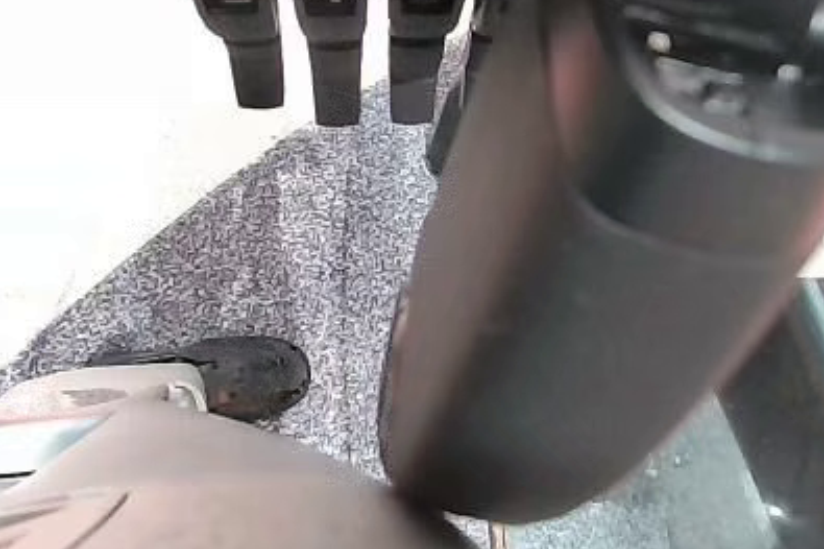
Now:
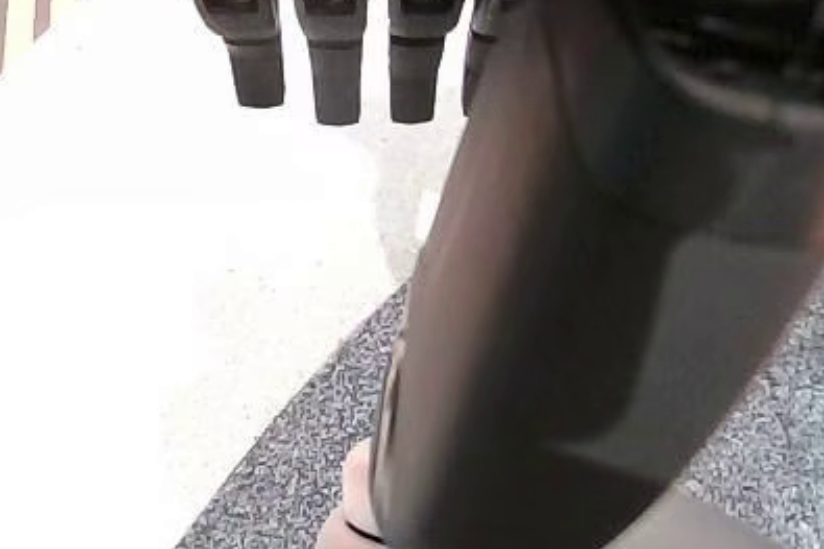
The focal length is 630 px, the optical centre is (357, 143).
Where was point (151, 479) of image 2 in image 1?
out of view
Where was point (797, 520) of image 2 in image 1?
hidden
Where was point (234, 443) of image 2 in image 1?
out of view
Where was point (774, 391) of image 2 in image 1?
hidden
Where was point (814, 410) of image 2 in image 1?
hidden
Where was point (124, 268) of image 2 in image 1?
out of view
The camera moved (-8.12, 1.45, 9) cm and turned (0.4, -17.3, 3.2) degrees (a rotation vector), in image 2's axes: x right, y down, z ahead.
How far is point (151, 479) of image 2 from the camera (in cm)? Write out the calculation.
Same point in image 1: out of view, so can't triangulate
Estimated depth ≈ 51.7 cm
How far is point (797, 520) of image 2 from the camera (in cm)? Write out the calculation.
Same point in image 1: hidden, so can't triangulate
Estimated depth ≈ 47.0 cm
